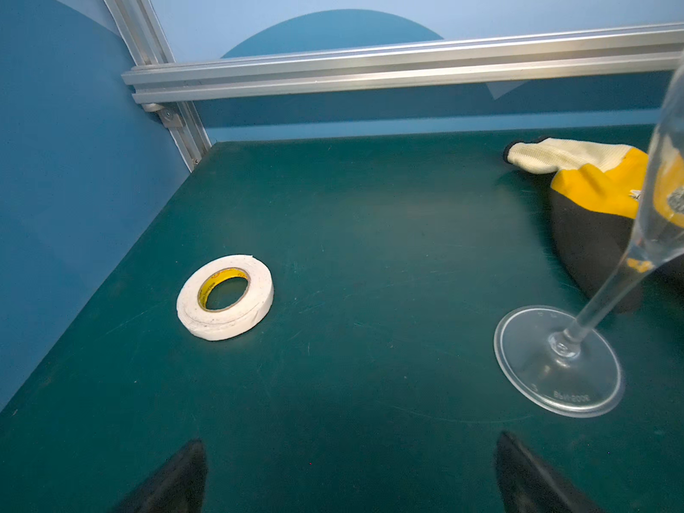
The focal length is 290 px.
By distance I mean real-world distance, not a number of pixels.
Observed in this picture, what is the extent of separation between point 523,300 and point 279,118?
357 mm

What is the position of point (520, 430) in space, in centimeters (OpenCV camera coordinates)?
(9.7, 8.8, 14.7)

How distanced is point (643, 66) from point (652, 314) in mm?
253

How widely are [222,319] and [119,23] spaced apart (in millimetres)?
366

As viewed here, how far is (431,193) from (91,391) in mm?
323

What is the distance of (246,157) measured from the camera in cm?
39.8

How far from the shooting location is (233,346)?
8.01 inches

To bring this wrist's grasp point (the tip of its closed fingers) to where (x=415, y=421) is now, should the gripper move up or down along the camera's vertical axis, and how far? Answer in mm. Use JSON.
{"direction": "down", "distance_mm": 28}

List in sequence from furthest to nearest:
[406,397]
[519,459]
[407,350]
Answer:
[407,350]
[406,397]
[519,459]

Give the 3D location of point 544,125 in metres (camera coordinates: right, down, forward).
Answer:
(0.251, -0.149, 0.369)

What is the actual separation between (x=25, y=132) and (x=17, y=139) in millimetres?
10

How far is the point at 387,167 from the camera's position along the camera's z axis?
0.348 metres

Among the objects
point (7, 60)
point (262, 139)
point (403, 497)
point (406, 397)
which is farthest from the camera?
point (262, 139)

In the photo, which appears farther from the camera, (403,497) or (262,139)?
(262,139)

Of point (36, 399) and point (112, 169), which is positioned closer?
point (36, 399)

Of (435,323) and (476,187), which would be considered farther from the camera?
(476,187)

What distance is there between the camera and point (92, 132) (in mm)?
336

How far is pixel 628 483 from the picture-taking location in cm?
12.8

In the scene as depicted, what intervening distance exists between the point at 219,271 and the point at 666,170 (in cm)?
25.4

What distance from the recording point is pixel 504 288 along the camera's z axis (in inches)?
8.40

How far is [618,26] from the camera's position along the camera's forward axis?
31.3 cm

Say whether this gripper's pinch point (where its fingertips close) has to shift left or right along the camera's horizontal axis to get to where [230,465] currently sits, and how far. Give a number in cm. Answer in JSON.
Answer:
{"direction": "left", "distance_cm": 6.2}

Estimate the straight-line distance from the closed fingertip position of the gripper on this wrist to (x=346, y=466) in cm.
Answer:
7.2

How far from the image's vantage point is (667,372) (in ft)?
0.530

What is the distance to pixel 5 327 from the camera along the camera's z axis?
0.241 m

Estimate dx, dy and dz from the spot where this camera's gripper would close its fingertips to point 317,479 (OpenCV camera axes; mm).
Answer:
(-13, 49, 53)

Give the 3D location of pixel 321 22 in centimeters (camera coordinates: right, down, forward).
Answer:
(-2.3, -24.0, 34.6)
